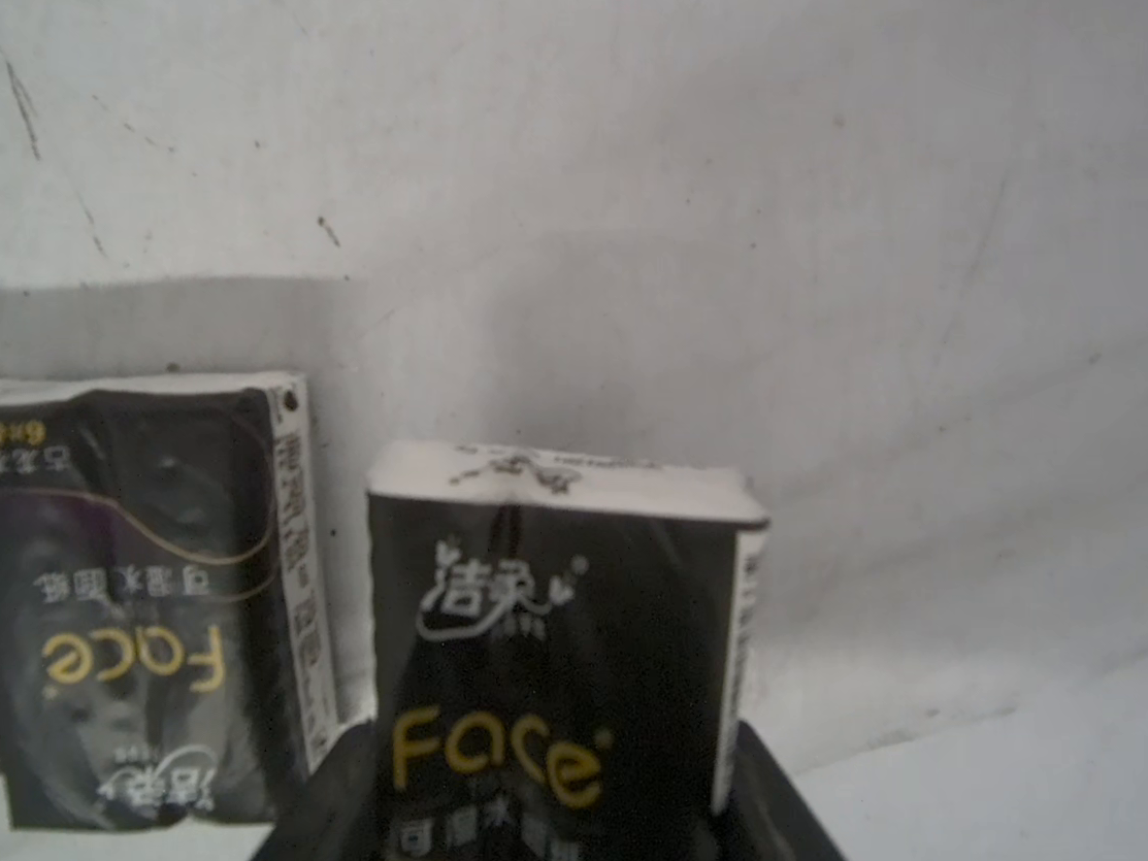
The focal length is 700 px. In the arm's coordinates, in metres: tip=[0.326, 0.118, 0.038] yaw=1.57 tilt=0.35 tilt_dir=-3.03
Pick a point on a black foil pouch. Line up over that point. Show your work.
Black foil pouch: at (137, 486)
Going straight down, the gripper lands at: (561, 665)
Gap right in the picture ~ -0.058 m
Gap up in the picture ~ 0.034 m
Picture right, in the arm's axes = (cos(yaw), sin(yaw)) = (cos(1.57), sin(1.57)) = (0.001, 1.000)
Picture up, in the arm's axes = (-sin(yaw), cos(yaw)) = (-1.000, 0.001)
Move = gap right * picture right + gap up * picture up = -0.058 * (0.001, 1.000) + 0.034 * (-1.000, 0.001) = (-0.034, -0.058) m
New position = tip + move = (0.326, 0.118) + (-0.034, -0.058) = (0.292, 0.060) m
Length of the move = sqrt((-0.034)**2 + (-0.058)**2) = 0.067 m
Already lined up (within 0.02 m)? 0.067 >= 0.02, so no
